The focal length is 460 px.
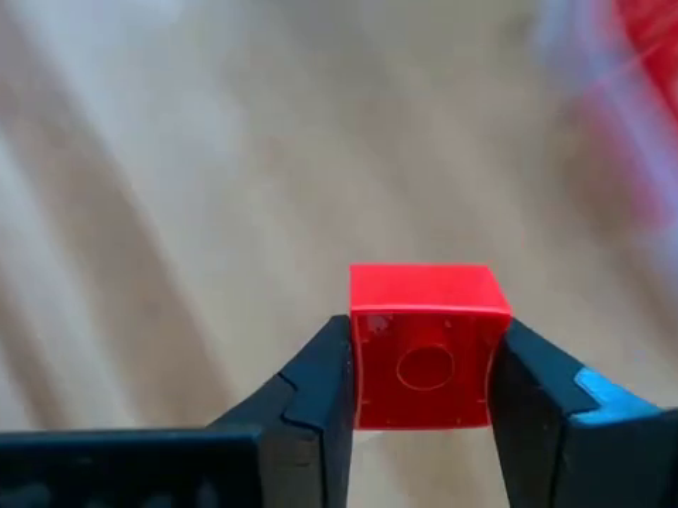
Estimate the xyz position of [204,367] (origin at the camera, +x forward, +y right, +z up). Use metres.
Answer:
(0.209, -0.060, -0.051)

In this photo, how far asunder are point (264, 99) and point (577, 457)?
0.633 feet

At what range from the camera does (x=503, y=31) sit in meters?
0.202

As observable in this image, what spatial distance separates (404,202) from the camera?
203mm

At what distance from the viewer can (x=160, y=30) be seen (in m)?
0.218

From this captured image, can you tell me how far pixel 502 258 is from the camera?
19.8 cm

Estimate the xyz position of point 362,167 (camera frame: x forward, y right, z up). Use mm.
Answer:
(206, 11, 39)

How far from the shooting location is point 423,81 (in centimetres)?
20.5

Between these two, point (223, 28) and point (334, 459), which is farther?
point (223, 28)

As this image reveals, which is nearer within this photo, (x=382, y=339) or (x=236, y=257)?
(x=382, y=339)

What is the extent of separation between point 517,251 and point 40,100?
0.753 feet

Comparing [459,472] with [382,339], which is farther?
[459,472]

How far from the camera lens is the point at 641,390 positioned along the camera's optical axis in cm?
19.0

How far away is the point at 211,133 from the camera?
0.213 meters

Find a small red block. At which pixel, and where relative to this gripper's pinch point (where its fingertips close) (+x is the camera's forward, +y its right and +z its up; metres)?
(423, 346), offset (-0.018, -0.002, 0.001)

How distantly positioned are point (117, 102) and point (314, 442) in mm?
207

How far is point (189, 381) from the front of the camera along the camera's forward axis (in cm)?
20.9

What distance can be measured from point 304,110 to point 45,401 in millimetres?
176
